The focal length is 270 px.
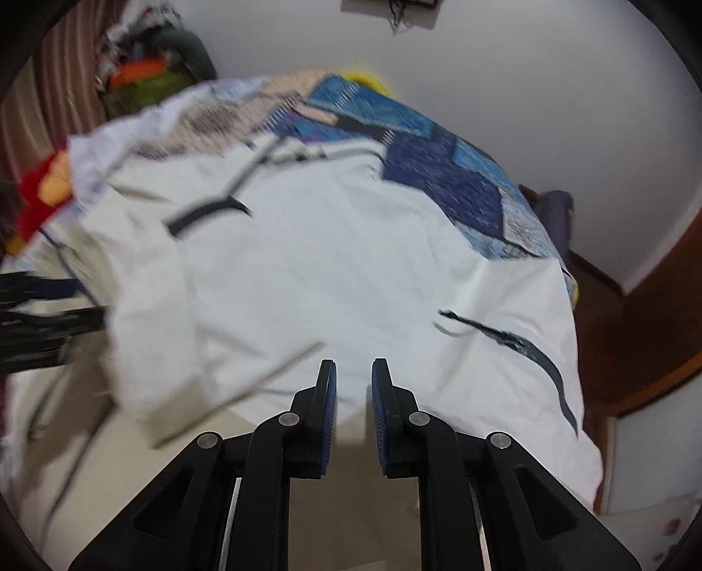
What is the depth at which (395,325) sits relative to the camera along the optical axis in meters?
0.17

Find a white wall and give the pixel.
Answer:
(527, 88)

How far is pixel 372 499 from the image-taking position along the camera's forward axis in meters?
0.13

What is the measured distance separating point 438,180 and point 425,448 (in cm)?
34.7

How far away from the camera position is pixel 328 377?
0.335 feet

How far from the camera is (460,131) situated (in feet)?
3.44

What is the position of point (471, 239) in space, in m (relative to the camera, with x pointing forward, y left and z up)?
(0.281, -0.134, 0.065)

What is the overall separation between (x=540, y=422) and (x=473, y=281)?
0.399ft

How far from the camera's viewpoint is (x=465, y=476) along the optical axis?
0.05 meters

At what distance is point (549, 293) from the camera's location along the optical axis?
0.536ft

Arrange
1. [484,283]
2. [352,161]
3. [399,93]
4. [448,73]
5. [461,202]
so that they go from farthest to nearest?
[399,93] > [448,73] > [461,202] > [352,161] > [484,283]

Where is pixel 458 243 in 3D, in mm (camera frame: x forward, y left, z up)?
(222, -92, 46)

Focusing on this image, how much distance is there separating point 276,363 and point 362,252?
0.332ft

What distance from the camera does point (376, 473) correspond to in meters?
0.14

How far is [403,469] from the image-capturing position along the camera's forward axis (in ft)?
0.21

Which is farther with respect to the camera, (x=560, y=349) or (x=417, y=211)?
(x=417, y=211)

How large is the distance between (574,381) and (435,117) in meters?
1.28

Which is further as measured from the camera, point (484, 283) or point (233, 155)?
point (233, 155)
